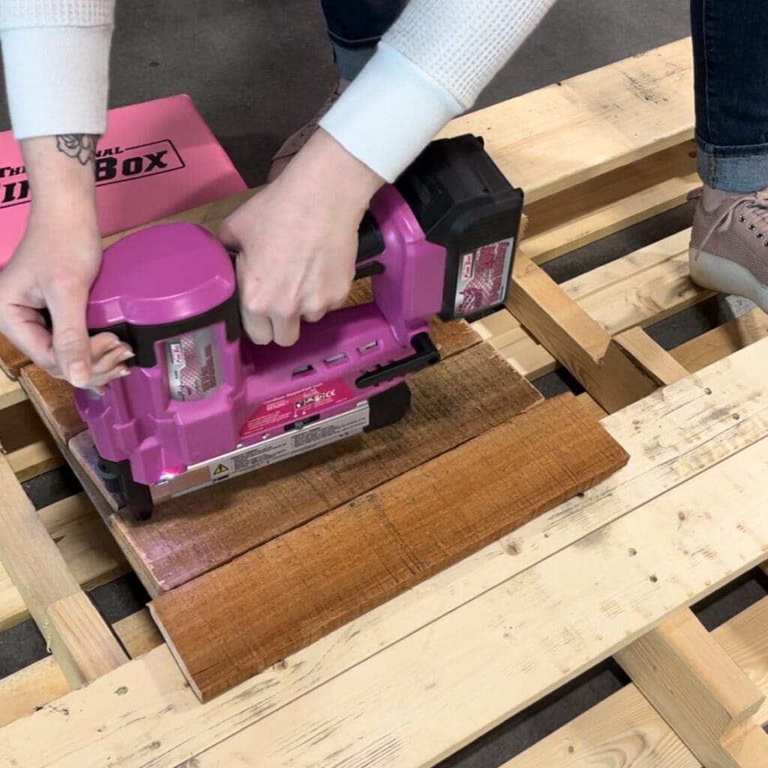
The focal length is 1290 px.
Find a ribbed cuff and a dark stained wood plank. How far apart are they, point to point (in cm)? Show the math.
Ribbed cuff: pixel (389, 113), depth ≈ 77.0 cm
Dark stained wood plank: pixel (381, 544), depth ≈ 90.4 cm
Gap across the image ≈ 27.3 cm
Depth gap = 90.4 − 77.0 = 13.4 cm
Distance = √(gap across the image² + depth gap²) = √(27.3² + 13.4²) = 30.4 cm
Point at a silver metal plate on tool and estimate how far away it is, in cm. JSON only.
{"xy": [265, 452], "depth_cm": 92.3}
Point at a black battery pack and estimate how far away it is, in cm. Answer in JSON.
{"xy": [466, 221], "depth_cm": 82.1}
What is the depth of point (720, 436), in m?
1.00
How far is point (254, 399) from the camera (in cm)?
89.0
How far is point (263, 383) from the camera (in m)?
0.89
